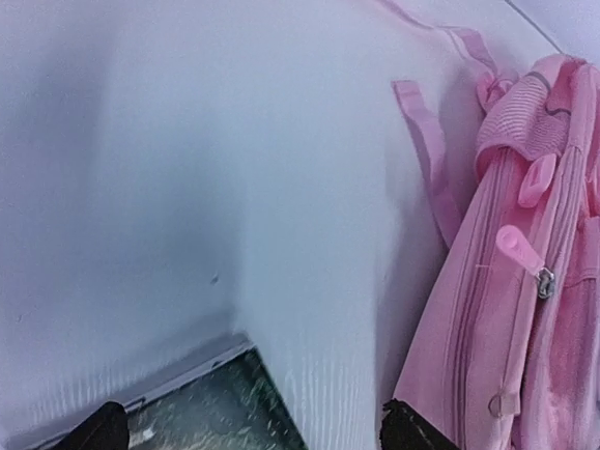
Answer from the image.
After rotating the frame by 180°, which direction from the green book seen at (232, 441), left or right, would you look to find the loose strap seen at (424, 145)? left
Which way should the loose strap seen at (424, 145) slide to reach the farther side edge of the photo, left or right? left
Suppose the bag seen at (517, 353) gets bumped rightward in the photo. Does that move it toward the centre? no
